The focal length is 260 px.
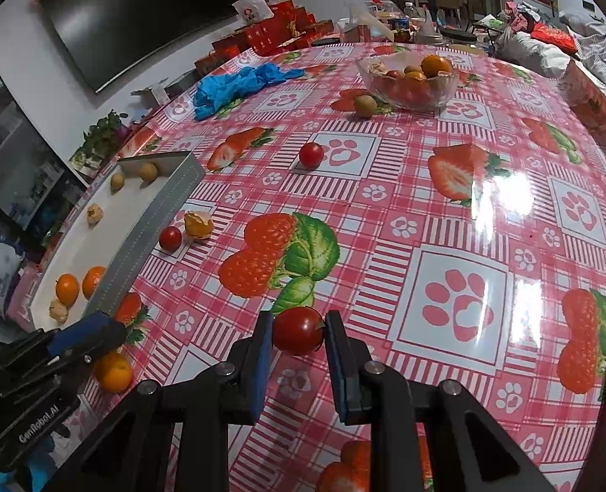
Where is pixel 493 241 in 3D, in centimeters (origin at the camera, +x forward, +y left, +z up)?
(14.6, -13.3, 0.4)

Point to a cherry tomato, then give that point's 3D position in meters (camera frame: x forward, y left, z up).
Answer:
(298, 331), at (0.106, 0.002, -0.036)

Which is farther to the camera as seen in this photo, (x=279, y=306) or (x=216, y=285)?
(x=216, y=285)

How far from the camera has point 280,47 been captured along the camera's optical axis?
175.8cm

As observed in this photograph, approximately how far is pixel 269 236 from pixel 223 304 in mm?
63

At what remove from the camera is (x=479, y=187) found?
17.3cm

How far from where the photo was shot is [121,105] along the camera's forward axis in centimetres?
132.8

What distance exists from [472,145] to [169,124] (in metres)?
0.493

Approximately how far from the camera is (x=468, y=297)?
0.132 meters

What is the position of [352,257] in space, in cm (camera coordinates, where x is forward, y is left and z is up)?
(17.1, -3.3, -0.8)

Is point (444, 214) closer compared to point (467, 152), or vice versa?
point (444, 214)

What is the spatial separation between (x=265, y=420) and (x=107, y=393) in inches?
6.17

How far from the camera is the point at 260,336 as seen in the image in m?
0.093

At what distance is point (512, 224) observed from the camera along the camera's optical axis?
14.8 centimetres

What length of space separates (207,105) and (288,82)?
16.3 centimetres

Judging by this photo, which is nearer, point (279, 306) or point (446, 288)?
point (446, 288)

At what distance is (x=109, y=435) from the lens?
38mm

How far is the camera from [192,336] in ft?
0.549
